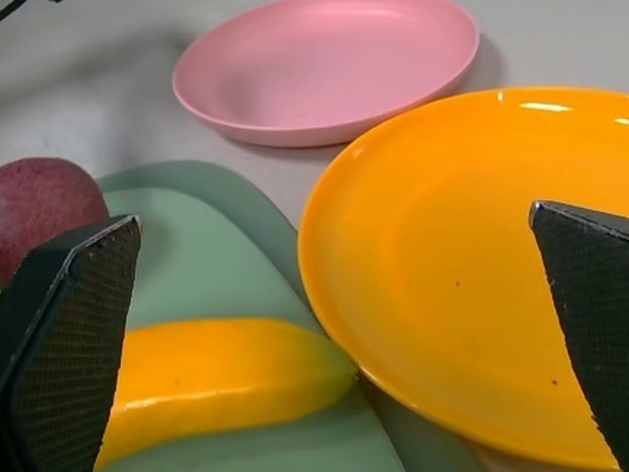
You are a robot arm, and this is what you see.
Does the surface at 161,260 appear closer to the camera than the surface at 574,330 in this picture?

No

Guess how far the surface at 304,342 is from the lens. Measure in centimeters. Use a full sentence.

The photo places the surface at 304,342 at a depth of 19.0 cm.

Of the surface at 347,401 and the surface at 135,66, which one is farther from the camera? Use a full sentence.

Seen from the camera, of the surface at 135,66 and the surface at 347,401 the further one is the surface at 135,66.

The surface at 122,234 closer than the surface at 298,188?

Yes

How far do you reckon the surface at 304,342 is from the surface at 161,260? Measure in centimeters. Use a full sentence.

Measured point to point, the surface at 304,342 and the surface at 161,260 are 10.1 cm apart.

